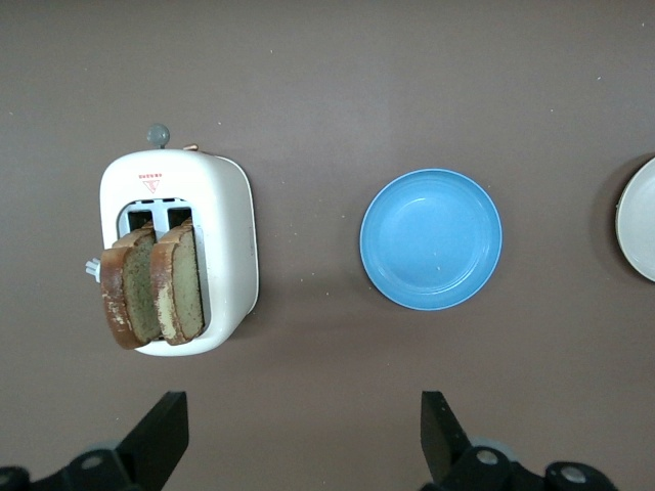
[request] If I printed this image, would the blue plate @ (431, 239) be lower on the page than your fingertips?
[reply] no
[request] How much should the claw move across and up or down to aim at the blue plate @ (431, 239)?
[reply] right by 15.3 centimetres; up by 4.1 centimetres
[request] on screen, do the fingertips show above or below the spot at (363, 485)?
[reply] above
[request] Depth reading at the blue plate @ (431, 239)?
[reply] approx. 56.5 centimetres
